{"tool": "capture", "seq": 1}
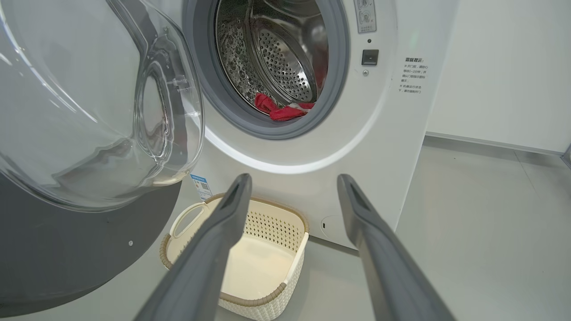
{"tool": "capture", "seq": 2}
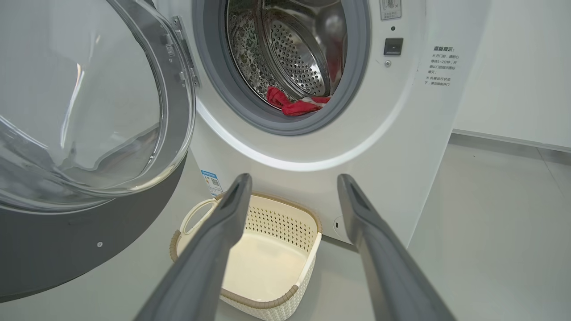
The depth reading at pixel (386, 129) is 31.9 centimeters.
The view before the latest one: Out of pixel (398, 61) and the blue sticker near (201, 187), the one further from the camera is the blue sticker near (201, 187).
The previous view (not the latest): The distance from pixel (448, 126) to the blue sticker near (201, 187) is 90.1 centimeters.
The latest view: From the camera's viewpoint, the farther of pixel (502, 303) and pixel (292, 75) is pixel (292, 75).
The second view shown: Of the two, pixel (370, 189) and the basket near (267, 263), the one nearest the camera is pixel (370, 189).
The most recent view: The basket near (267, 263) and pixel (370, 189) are 29.6 centimeters apart.
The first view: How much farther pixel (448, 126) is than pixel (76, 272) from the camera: 61.9 centimeters.
